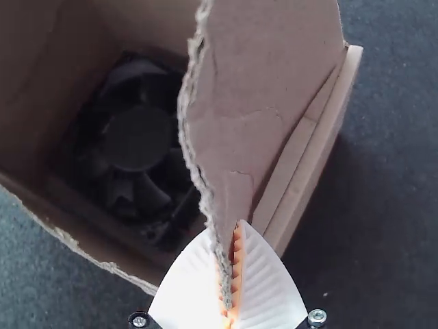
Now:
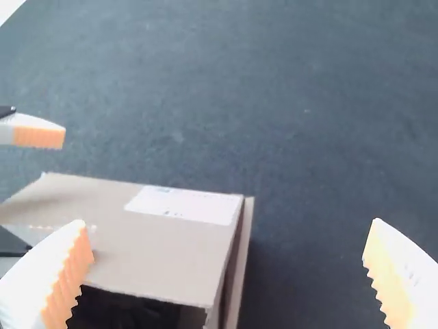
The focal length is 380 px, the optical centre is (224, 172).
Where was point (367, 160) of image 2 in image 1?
out of view
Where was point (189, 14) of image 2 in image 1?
out of view
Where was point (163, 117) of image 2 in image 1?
out of view
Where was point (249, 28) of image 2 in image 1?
out of view
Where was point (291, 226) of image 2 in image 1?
[376, 114]
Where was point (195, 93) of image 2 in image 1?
out of view
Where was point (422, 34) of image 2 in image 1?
out of view
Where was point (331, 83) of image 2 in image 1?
out of view
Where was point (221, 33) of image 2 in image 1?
out of view
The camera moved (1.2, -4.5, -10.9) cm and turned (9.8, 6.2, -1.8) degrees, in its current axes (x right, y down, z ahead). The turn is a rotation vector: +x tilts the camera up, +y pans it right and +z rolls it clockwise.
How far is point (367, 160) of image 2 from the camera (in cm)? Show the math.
Match in image 1: out of view, so can't triangulate
Depth by eye ≈ 37.6 cm
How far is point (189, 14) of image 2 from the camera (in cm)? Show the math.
Match in image 1: out of view, so can't triangulate
Depth by eye ≈ 49.8 cm
